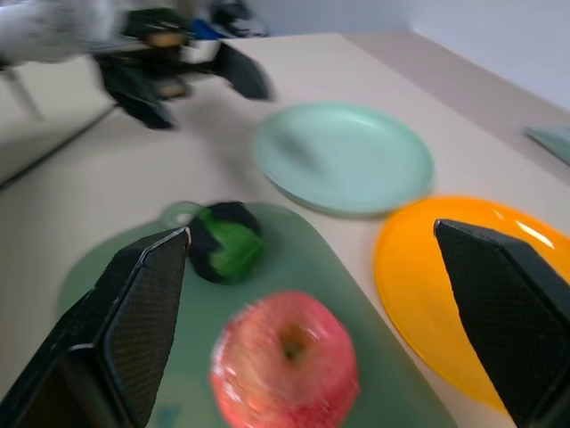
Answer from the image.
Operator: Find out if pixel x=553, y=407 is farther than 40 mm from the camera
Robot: yes
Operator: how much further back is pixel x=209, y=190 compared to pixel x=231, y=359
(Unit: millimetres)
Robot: 165 mm
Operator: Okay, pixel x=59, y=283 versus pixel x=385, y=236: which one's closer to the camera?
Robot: pixel x=59, y=283
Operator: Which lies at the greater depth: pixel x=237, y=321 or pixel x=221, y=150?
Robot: pixel x=221, y=150
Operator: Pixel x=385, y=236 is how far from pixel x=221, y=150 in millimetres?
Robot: 200 mm
